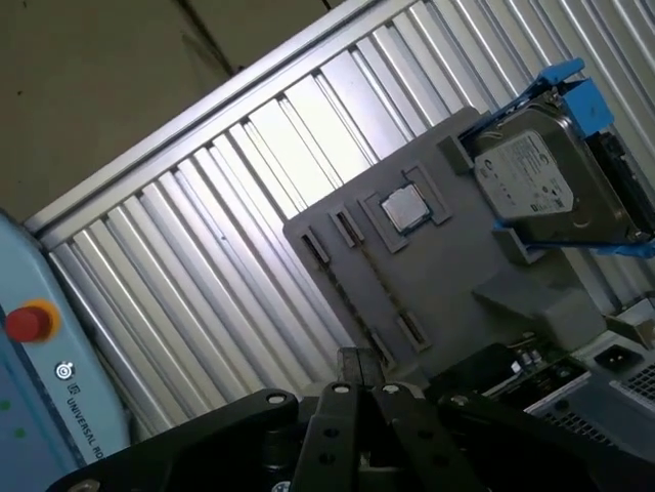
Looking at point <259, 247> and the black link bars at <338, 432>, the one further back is point <259, 247>.
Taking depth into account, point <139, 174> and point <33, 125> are 1104 millimetres apart.
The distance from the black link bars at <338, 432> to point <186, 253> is 317 millimetres.
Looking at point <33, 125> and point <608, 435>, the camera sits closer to point <608, 435>.
